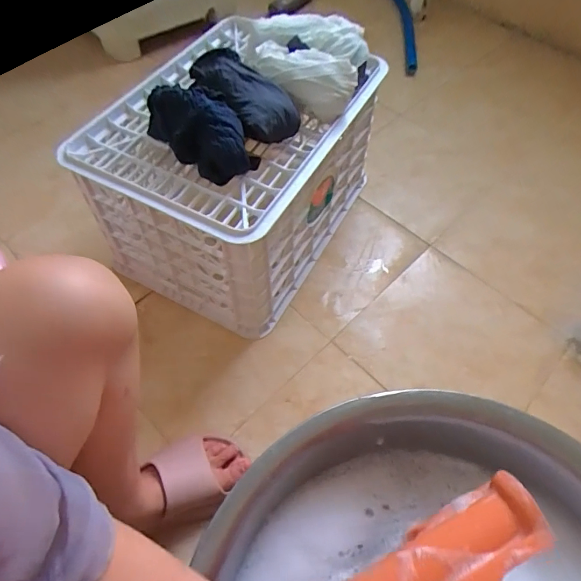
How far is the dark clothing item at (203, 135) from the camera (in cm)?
57.2
